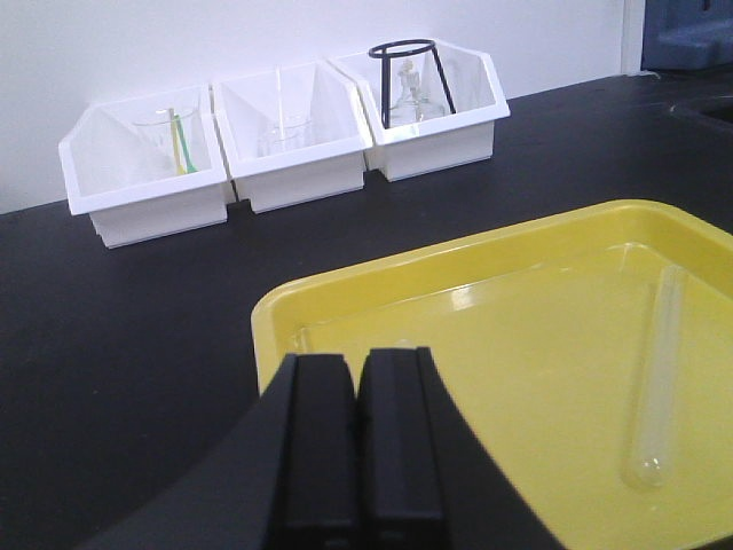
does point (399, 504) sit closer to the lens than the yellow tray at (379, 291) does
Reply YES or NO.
YES.
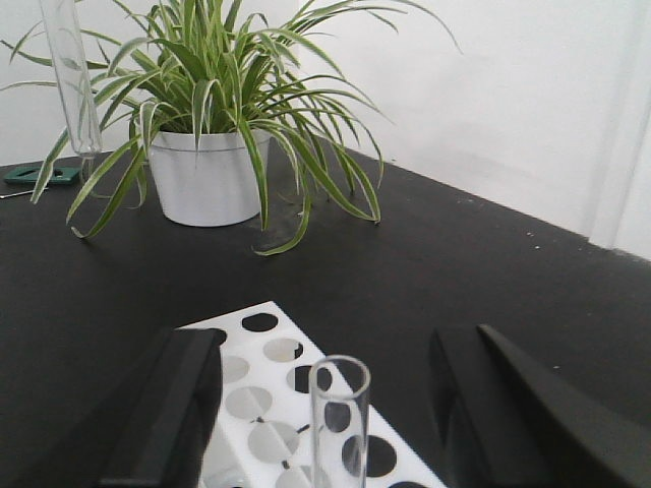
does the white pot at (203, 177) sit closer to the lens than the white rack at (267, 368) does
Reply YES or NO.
NO.
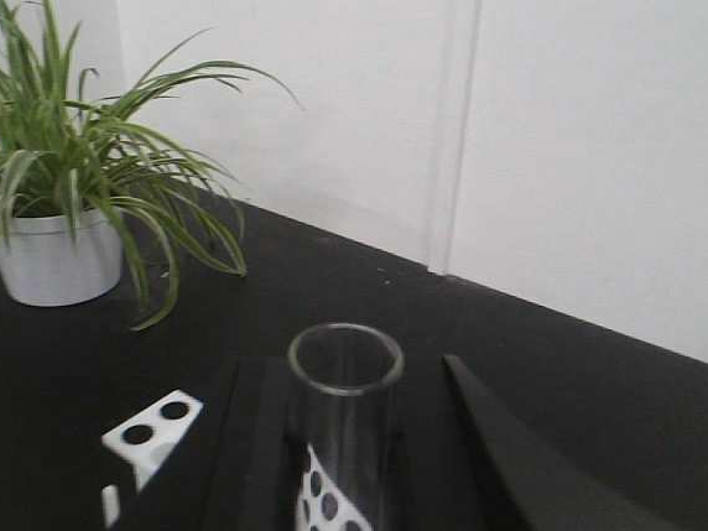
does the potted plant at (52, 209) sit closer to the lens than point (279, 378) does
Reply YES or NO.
NO.
